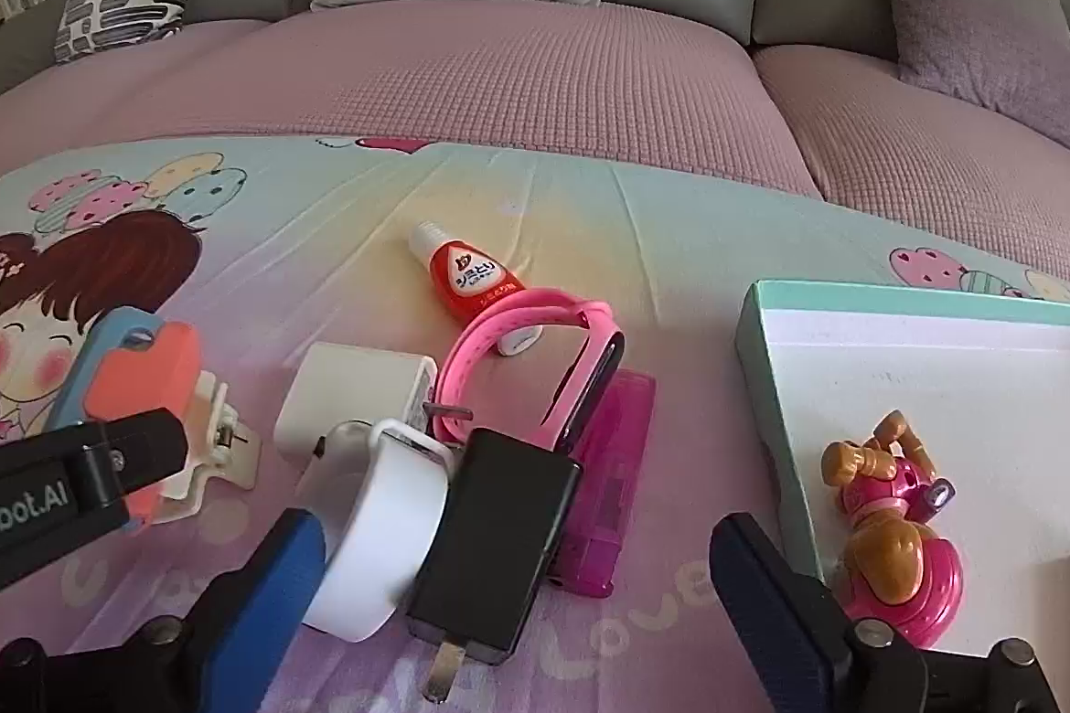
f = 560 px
**Question:** To reach the white roll, which vertical direction in the picture must the red tube travel? Answer in JSON.
**Answer:** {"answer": "down"}

**Question:** Versus the white charger, is the pink toy pup closer or farther in camera depth? Answer in JSON.
**Answer:** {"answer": "closer"}

**Question:** Suppose the pink toy pup doesn't move. Would the magenta box @ [607, 478] have to travel farther from the camera or closer to the camera to reach it? Answer in JSON.
**Answer:** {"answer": "closer"}

**Question:** Quick one: the black plug narrower than 4 centimetres? Answer in JSON.
**Answer:** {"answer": true}

